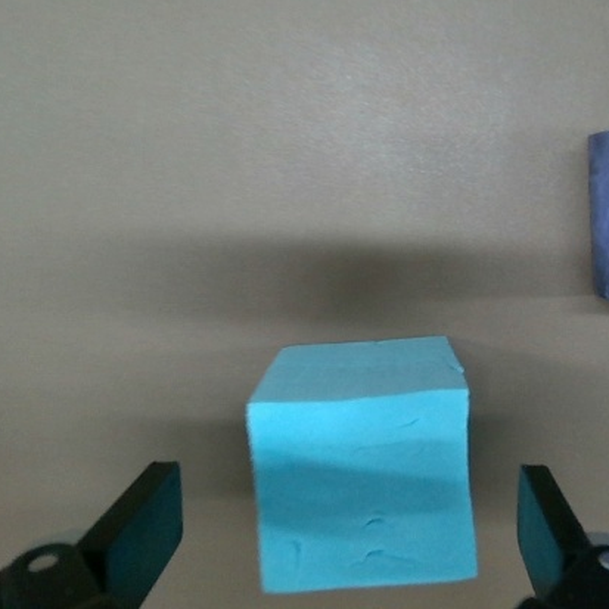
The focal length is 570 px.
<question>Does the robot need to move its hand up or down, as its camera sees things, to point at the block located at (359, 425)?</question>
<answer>Up.</answer>
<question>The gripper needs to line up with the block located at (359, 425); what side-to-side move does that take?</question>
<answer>Right 0.1 inches.</answer>
